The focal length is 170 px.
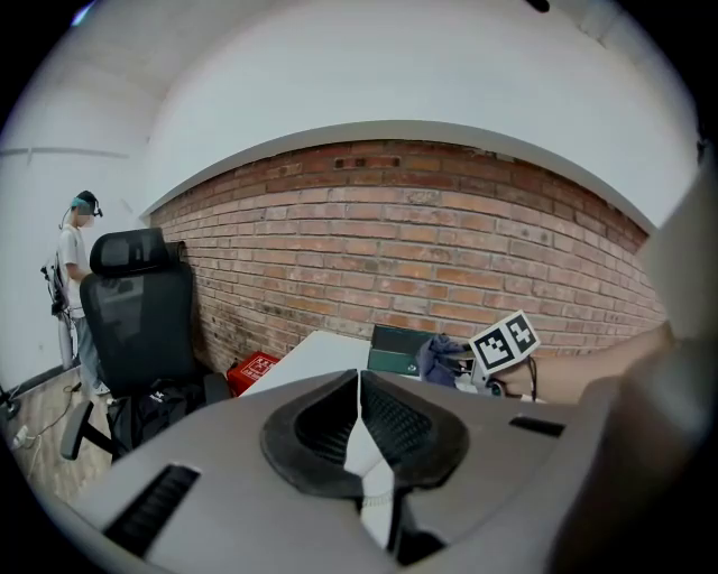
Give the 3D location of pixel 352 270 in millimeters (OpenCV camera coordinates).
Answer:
(-22, -56, 583)

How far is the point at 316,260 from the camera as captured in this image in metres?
0.612

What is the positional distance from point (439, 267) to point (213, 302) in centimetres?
120.3

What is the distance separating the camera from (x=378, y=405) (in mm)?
84

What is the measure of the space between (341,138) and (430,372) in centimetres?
70.5

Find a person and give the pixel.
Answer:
(77, 264)

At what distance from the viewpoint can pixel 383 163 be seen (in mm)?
484

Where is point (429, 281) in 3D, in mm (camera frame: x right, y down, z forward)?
(226, -16, 524)

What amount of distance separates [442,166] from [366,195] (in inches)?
10.51

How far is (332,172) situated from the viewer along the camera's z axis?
532 millimetres

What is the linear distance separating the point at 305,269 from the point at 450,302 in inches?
20.90

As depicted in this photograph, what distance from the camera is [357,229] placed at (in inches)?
21.71

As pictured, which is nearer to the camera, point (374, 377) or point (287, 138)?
point (374, 377)

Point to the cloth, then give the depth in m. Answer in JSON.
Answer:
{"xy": [440, 358], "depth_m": 0.328}

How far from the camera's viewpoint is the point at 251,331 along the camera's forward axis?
787 millimetres

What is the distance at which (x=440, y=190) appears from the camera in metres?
0.459

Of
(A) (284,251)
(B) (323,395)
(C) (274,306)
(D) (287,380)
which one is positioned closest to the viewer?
(B) (323,395)

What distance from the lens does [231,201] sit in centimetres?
67.3

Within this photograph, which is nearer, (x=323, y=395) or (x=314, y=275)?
(x=323, y=395)
